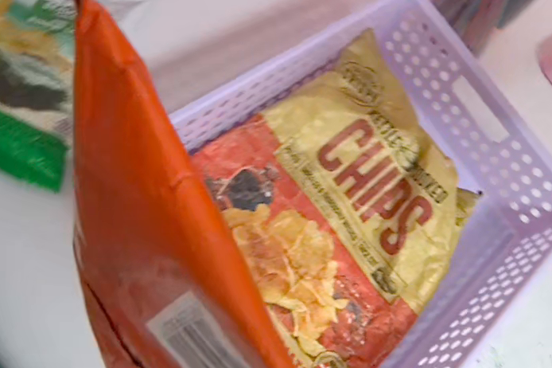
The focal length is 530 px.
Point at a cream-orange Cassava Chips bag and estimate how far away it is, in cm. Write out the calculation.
Location: (329, 179)
Endpoints: (270, 107), (410, 326)
Span in the image = √((410 - 270)² + (326 - 107)²) = 260 px
Real span ≈ 20.4 cm
Depth = focal length × real span / span in the image = 530 × 20.4 / 260 = 41.6 cm
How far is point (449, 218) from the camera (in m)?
0.446
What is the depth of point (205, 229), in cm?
10.5
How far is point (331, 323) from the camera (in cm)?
42.4
